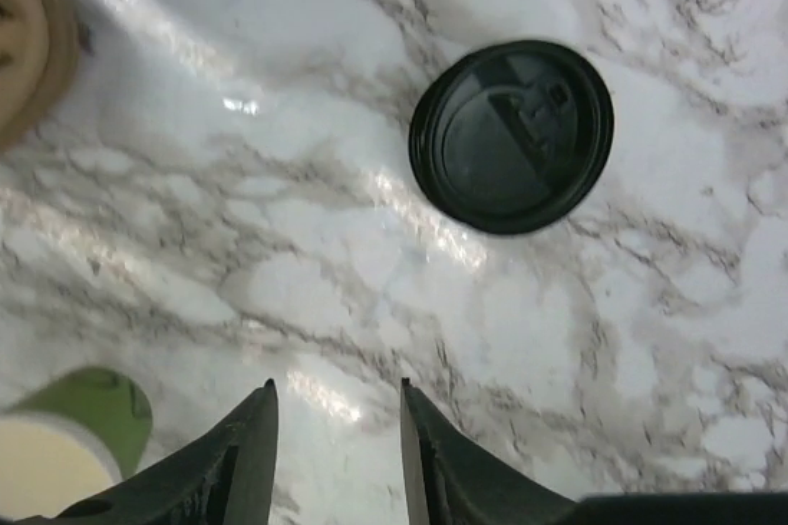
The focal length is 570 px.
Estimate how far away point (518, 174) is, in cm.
29.0
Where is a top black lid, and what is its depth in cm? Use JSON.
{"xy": [511, 129], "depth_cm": 27.9}
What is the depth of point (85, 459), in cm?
25.5
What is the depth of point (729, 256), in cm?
35.9
